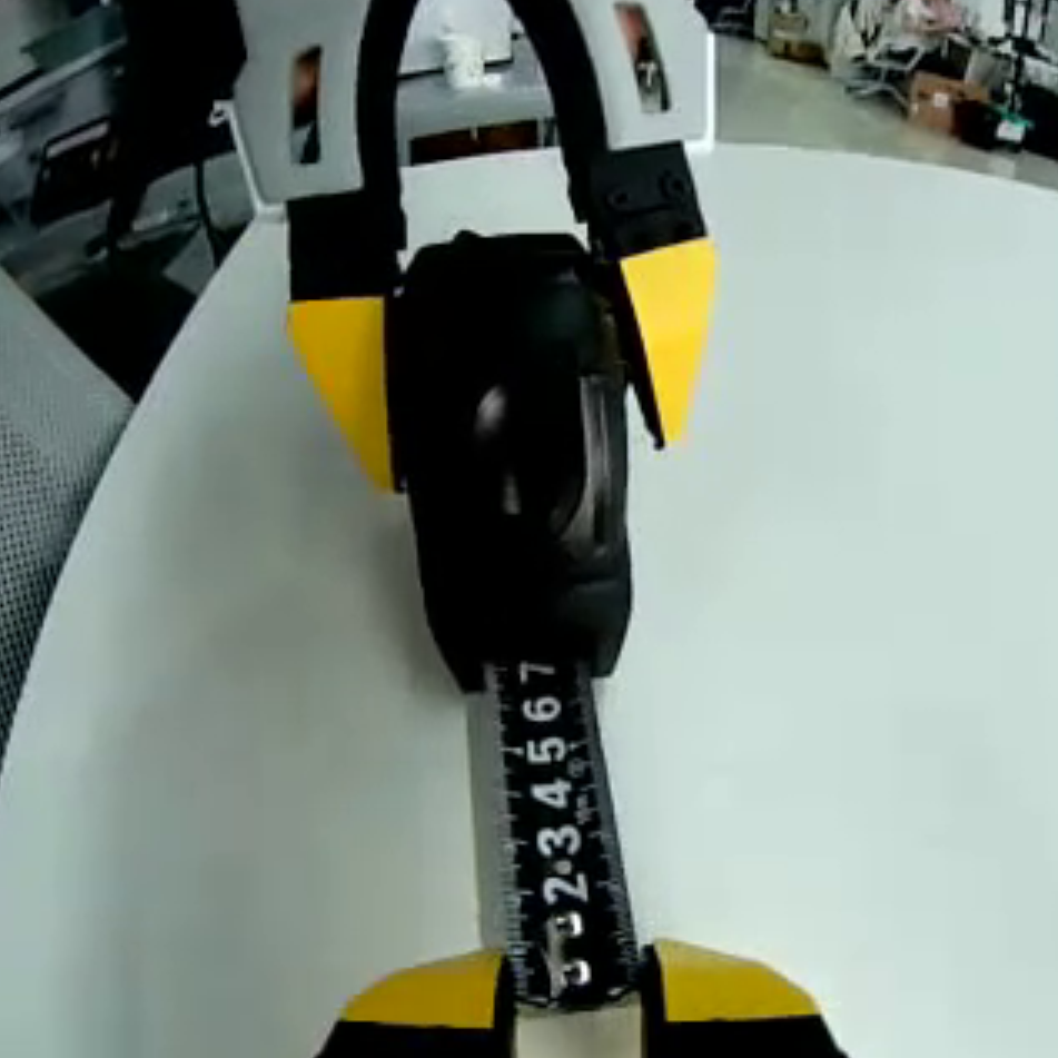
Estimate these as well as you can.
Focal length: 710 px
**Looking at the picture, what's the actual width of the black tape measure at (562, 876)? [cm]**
2 cm

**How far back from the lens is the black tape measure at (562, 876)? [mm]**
121 mm

